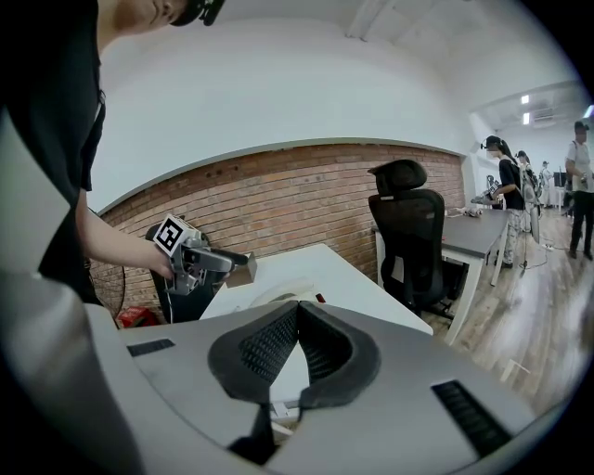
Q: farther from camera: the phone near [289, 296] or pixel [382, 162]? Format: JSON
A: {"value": "pixel [382, 162]"}
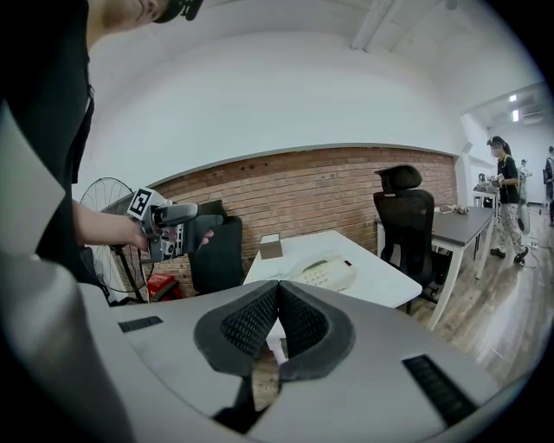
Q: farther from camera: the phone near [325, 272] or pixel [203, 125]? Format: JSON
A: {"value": "pixel [203, 125]"}
